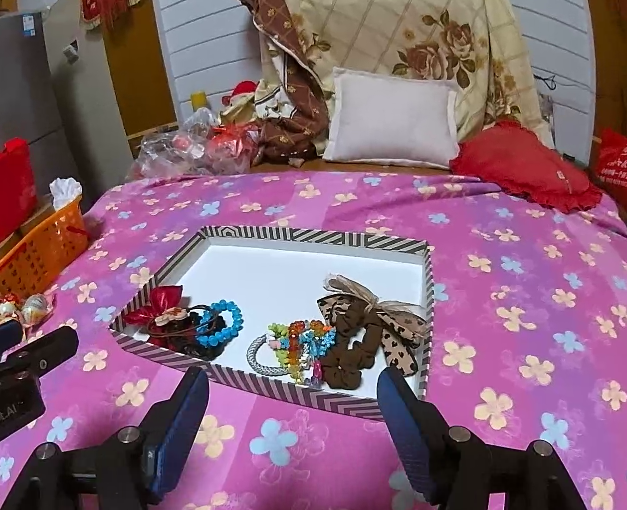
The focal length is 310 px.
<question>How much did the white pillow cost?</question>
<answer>The photo can't show its price.</answer>
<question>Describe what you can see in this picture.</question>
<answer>Your gripper's dark fingers are in front of a shallow box with striped edges holding hair accessories and beaded bands, on a purple flowered cover, with a white pillow, a red pillow and an orange basket around it.</answer>
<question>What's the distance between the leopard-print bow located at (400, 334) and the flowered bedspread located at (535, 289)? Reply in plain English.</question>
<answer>Just about 23.7 cm.</answer>
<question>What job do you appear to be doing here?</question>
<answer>You seem to be sorting or picking up hair accessories and beaded bands in a box.</answer>
